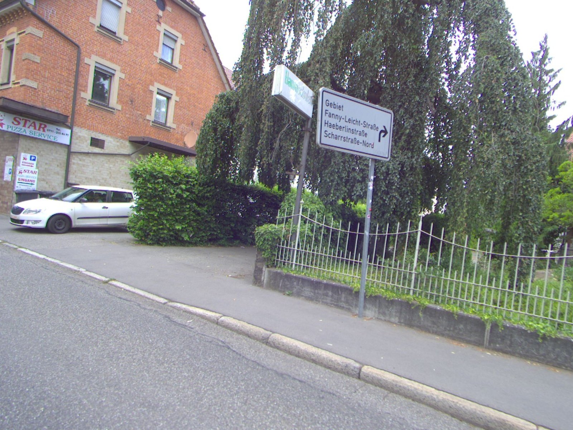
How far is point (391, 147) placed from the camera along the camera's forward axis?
5.56m

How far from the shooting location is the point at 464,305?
548cm

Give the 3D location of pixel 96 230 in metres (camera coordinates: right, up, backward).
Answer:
(-6.63, -0.52, -12.87)

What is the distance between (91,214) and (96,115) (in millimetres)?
6221

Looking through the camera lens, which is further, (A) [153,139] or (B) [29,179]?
(A) [153,139]

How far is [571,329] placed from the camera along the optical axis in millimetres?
4528

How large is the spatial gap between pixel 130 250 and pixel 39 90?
893cm

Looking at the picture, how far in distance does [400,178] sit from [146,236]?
750 centimetres

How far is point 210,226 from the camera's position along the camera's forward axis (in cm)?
1209

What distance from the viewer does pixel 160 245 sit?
35.2 feet

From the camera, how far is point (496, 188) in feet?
19.5

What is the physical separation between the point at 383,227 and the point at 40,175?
43.8 feet

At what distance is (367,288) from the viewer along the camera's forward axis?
5.77 metres

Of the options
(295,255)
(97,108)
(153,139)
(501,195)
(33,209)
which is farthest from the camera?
(153,139)

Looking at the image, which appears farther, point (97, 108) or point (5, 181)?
point (97, 108)

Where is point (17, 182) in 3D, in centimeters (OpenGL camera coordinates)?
(-996, 114, -1393)

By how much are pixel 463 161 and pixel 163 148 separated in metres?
15.5

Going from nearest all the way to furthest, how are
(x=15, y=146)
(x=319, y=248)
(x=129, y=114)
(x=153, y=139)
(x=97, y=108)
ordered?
1. (x=319, y=248)
2. (x=15, y=146)
3. (x=97, y=108)
4. (x=129, y=114)
5. (x=153, y=139)

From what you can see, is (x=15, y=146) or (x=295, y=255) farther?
(x=15, y=146)

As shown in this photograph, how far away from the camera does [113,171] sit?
16.8m

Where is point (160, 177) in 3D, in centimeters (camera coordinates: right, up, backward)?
(-362, 102, -1055)

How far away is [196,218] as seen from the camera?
1163 cm

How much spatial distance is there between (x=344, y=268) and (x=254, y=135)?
15.6 feet
